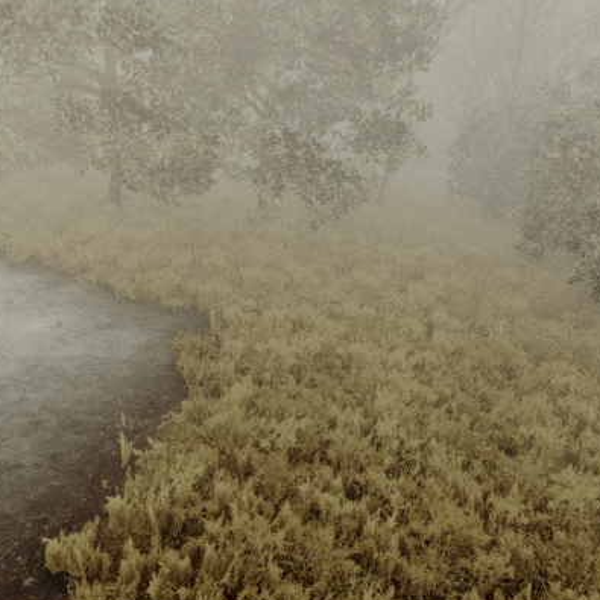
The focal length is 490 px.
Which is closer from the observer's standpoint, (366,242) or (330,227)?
(366,242)

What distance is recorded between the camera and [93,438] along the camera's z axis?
5.82 m

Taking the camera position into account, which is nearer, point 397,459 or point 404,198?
point 397,459

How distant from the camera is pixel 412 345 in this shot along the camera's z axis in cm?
870

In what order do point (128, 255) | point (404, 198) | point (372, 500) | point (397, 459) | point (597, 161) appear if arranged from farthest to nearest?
point (404, 198) > point (597, 161) > point (128, 255) > point (397, 459) > point (372, 500)

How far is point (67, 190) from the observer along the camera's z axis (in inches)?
597

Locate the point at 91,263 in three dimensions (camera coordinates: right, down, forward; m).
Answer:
(-4.64, -0.83, 10.45)

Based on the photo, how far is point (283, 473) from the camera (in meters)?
5.25

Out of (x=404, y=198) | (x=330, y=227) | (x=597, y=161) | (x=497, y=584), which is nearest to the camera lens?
(x=497, y=584)

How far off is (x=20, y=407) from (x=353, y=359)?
15.1 ft

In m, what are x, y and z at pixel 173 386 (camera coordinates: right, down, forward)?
(-1.82, 1.20, 7.05)

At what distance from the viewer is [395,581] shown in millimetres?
4821

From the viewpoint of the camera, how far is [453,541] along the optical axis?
15.9 feet

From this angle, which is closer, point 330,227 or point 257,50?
point 257,50

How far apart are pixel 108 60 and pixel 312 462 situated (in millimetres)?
13304

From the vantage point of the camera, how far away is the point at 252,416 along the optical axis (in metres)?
6.16

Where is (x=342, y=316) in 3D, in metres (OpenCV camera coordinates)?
(0.81, 0.27, 9.82)

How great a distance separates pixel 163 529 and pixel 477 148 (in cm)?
2125

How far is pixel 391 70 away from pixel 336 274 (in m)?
6.23

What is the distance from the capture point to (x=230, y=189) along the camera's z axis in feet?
70.4

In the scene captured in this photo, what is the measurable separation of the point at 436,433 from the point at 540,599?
6.27 ft

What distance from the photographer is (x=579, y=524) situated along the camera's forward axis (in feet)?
18.2

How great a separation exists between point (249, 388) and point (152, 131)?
7448 mm
